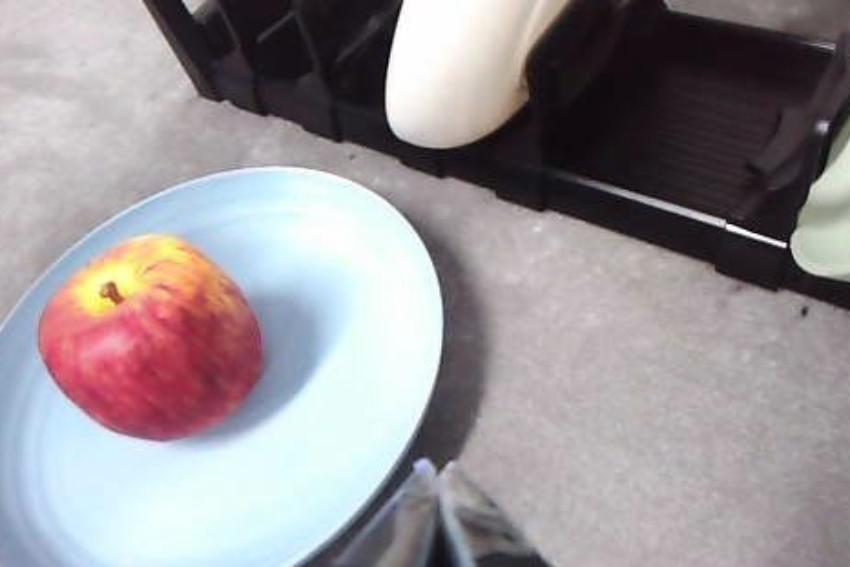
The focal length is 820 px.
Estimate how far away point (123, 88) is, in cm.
47.5
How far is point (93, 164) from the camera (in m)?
0.442
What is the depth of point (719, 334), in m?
0.299
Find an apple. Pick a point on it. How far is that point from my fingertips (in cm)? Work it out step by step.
Where the fingertips would meet: at (438, 491), depth ≈ 13.4 cm
Apple: at (152, 340), depth ≈ 27.6 cm
Forward = object depth - fingertip depth = 27.6 - 13.4 = 14.2 cm
Right of the fingertips ≈ -9.6 cm
Down from the fingertips ≈ -2.3 cm
Straight-line distance = √(forward² + right² + down²) = √(14.2² + (-9.6)² + (-2.3)²) = 17.3 cm
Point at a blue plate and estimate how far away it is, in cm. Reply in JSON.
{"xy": [106, 525], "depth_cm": 30.8}
